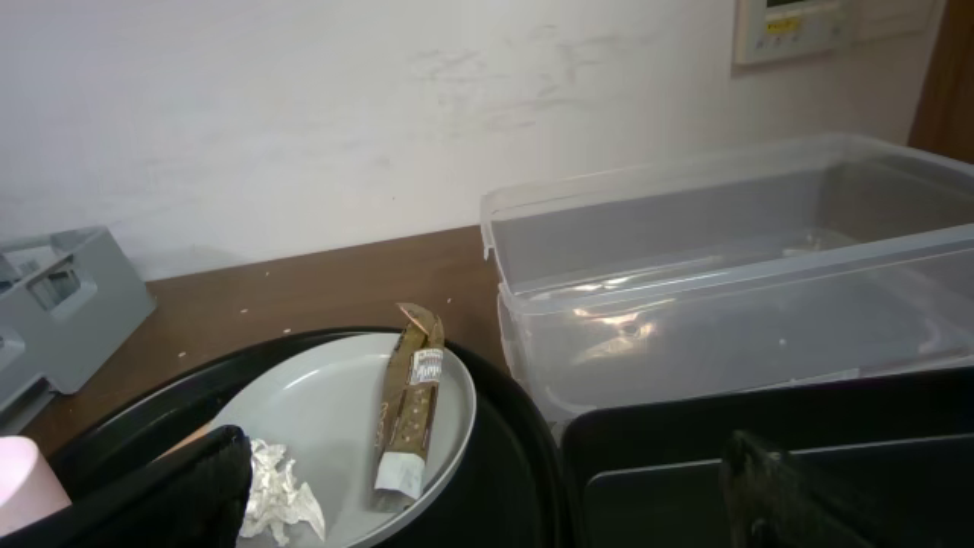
<question>To line up the gripper with the cup seen at (32, 492), which way, left or right, should the gripper be moved in the camera's view?</question>
<answer>left</answer>
<question>If the gripper needs to retreat from the cup seen at (32, 492), does it go left or right from the camera's viewpoint?</question>
<answer>right</answer>
